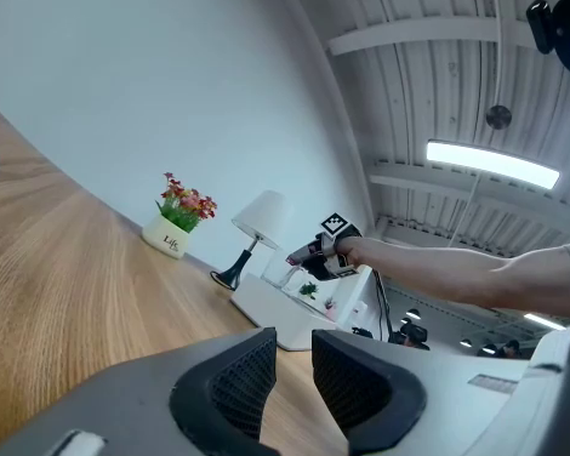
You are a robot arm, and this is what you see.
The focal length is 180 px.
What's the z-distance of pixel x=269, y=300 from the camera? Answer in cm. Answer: about 37.7cm
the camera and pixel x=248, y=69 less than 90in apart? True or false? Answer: true
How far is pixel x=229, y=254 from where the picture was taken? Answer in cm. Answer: about 132.6cm
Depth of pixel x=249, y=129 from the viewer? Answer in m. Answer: about 1.179m
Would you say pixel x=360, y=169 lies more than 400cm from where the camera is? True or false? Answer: false
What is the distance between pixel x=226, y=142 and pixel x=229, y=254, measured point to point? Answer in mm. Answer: about 782mm
